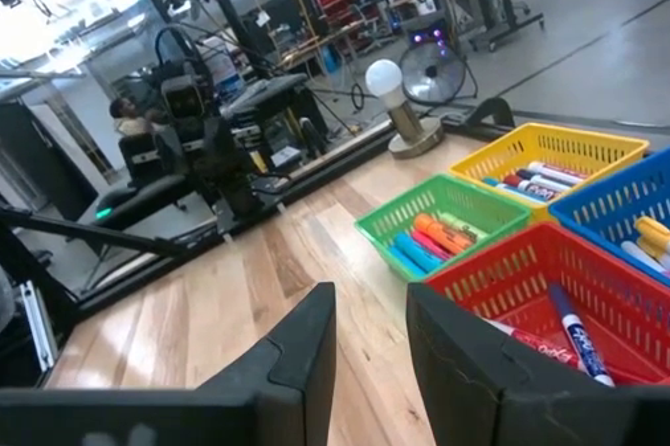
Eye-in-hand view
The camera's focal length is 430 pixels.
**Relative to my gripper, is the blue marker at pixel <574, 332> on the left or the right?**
right

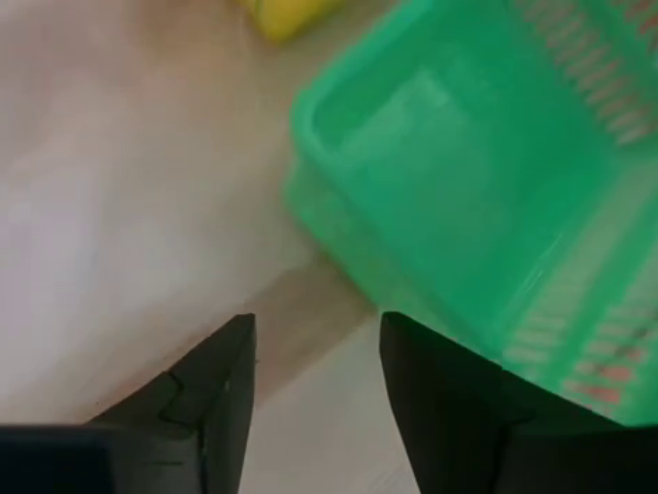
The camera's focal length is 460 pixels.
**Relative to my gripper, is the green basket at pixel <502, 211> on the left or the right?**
right

